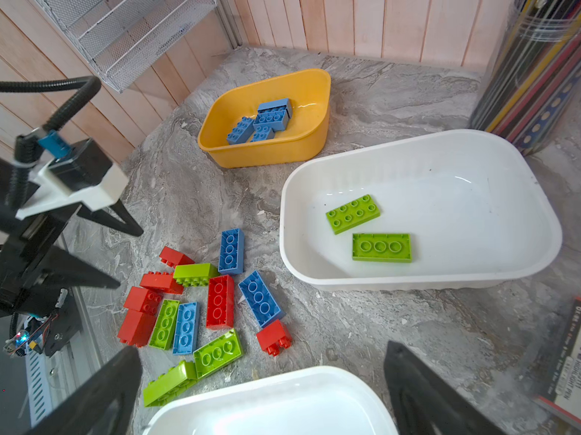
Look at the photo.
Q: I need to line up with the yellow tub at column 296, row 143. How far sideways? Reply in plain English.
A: Should be 6.4 cm to the right.
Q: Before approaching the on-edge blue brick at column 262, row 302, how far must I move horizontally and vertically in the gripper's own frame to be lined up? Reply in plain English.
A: You'd move 0.7 cm to the right and 14.7 cm down.
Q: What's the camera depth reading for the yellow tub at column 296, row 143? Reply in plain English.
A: It's 38.8 cm away.
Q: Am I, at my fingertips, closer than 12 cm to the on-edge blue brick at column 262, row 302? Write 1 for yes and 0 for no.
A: 0
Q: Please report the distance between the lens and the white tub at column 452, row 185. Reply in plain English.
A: It's roughly 31.0 cm from the lens.
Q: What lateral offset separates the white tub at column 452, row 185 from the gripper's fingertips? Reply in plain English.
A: 24.7 cm to the right.
